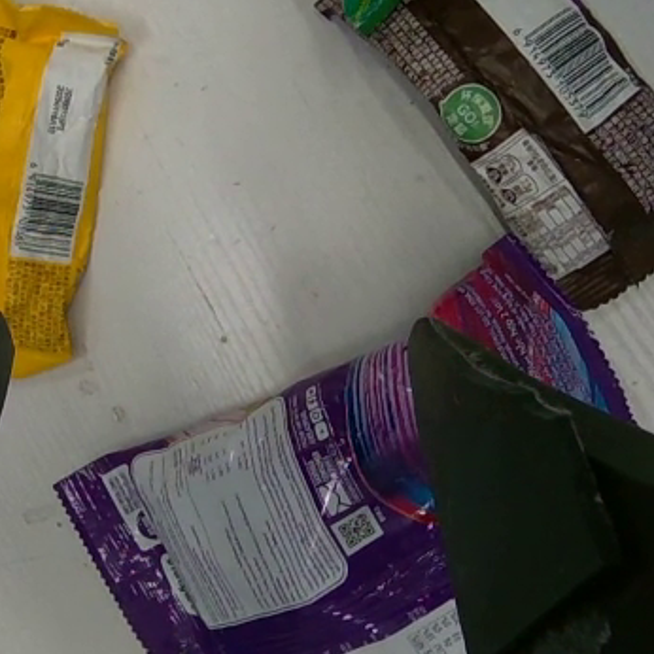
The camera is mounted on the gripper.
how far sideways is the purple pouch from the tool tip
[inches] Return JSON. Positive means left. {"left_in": -0.6}
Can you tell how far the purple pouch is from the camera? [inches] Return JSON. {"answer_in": 8.3}
